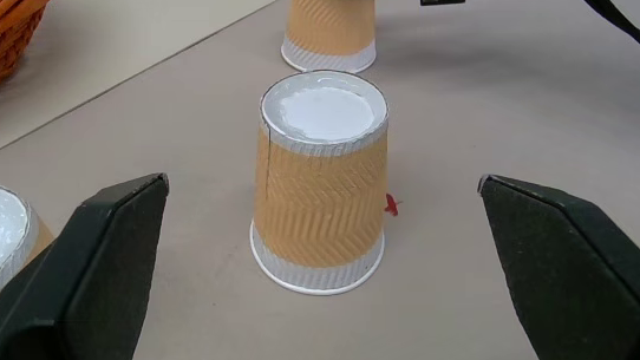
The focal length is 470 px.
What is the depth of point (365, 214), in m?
0.20
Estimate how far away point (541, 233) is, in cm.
8.2
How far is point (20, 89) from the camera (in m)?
0.34
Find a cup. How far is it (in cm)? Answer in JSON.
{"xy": [317, 229], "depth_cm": 19.2}
